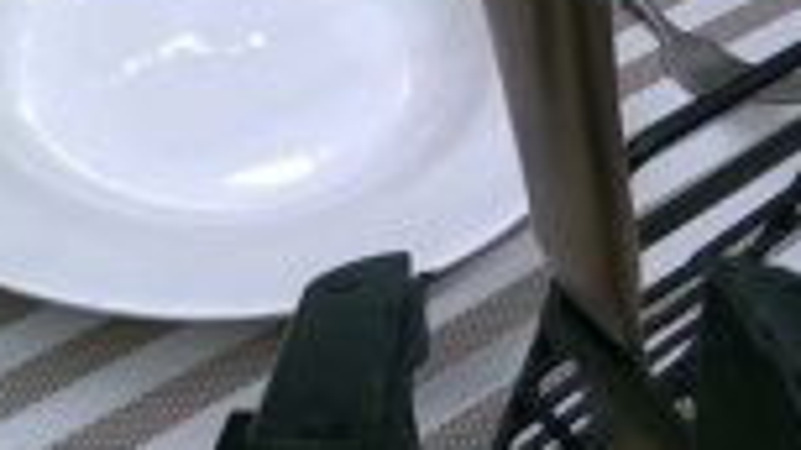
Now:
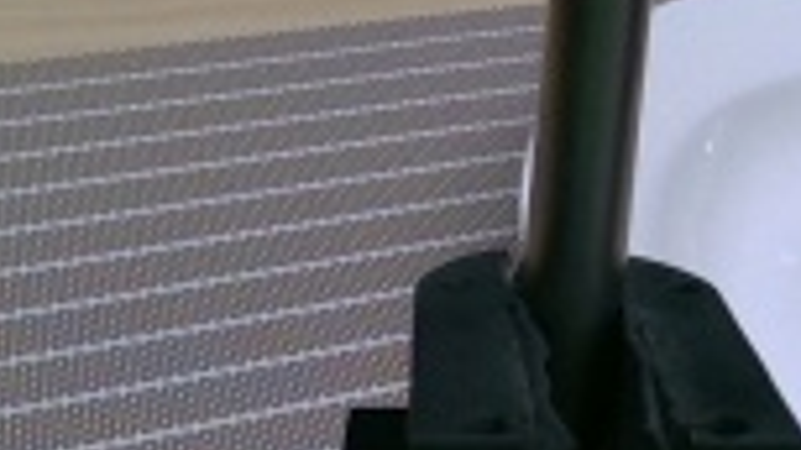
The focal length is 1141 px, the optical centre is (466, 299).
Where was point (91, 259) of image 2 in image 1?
out of view
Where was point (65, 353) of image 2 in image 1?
out of view
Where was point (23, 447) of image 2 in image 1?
out of view
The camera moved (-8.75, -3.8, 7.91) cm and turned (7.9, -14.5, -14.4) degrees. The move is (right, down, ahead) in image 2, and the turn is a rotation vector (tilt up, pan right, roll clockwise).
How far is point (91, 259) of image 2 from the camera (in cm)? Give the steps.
In image 1: out of view, so can't triangulate
Depth: about 25.5 cm
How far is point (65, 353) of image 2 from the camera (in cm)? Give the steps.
In image 1: out of view, so can't triangulate
Depth: about 23.7 cm
